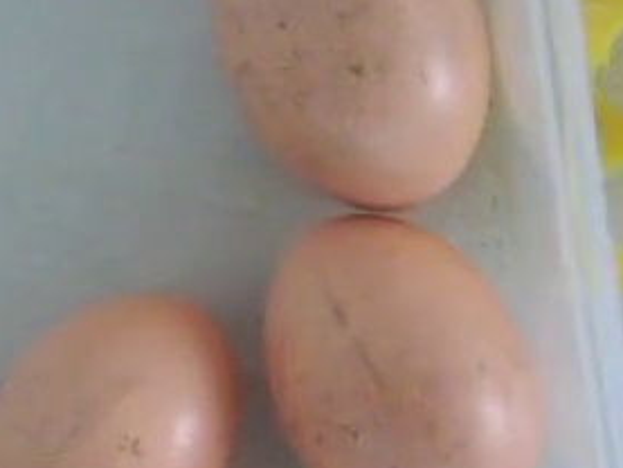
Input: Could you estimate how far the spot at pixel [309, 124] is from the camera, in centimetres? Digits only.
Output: 17.4
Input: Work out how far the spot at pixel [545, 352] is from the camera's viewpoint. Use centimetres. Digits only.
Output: 21.1
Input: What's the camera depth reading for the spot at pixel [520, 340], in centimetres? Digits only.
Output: 17.8
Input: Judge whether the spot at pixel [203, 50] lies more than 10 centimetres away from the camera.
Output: yes
